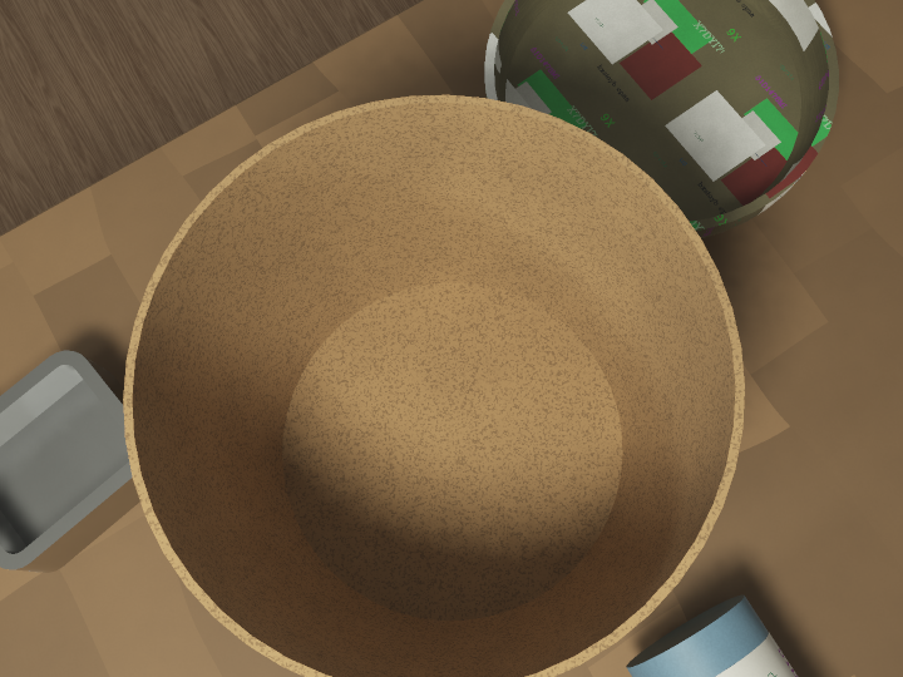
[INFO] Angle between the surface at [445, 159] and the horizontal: 86°
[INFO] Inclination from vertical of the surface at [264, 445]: 18°
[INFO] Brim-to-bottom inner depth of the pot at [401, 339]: 0.125 meters
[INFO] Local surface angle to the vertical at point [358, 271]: 14°
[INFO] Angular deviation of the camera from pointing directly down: 16°
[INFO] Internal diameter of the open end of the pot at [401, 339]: 0.177 meters
